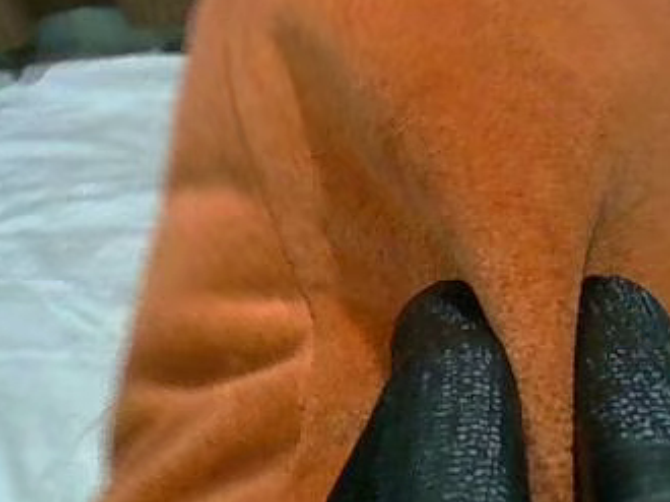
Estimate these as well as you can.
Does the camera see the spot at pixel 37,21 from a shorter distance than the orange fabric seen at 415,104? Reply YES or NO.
NO

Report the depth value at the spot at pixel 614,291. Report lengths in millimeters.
Roughly 73 millimeters

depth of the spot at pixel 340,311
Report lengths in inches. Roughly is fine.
Roughly 4 inches

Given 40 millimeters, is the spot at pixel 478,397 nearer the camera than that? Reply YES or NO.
NO

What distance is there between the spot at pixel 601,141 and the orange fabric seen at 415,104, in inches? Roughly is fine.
Roughly 1 inch

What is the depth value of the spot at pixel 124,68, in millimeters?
Roughly 1018 millimeters

